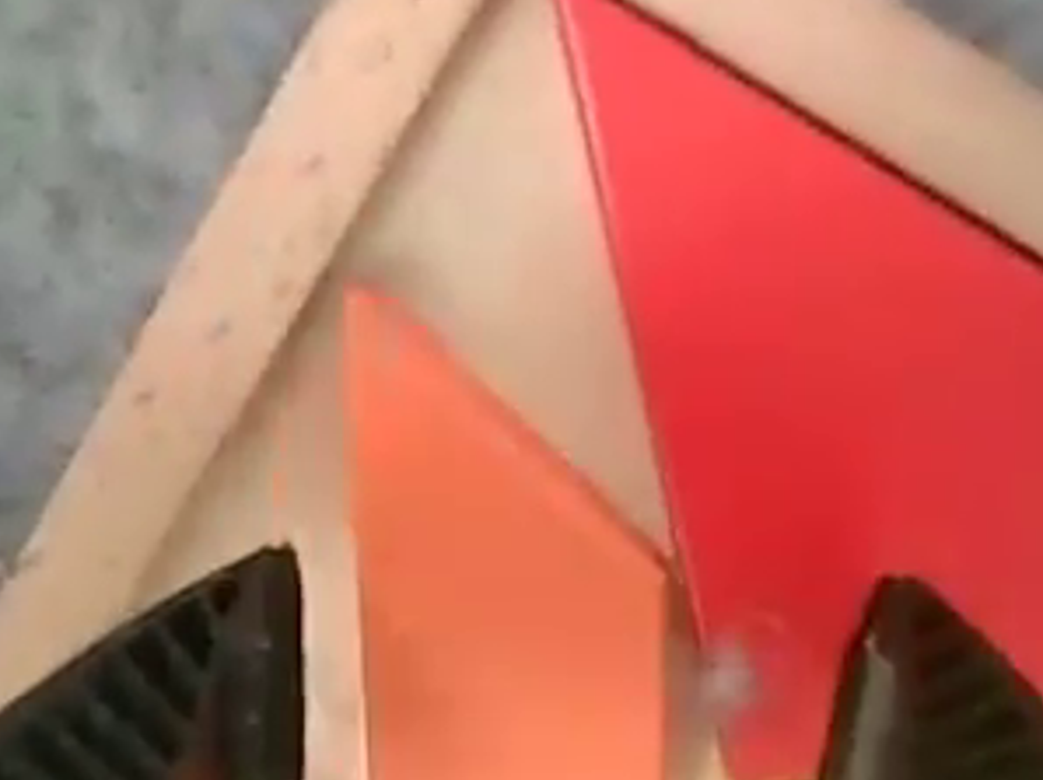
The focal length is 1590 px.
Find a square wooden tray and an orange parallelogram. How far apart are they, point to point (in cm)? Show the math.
Square wooden tray: pixel (295, 190), depth ≈ 12.4 cm
Orange parallelogram: pixel (502, 676), depth ≈ 13.3 cm
Difference across the image ≈ 4.3 cm
Depth difference = 13.3 − 12.4 = 0.9 cm
Distance = √(difference across the image² + depth difference²) = √(4.3² + 0.9²) = 4.4 cm
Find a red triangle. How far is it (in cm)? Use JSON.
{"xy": [960, 435], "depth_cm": 12.5}
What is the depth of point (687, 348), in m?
0.125
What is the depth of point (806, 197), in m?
0.121
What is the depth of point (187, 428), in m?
0.132
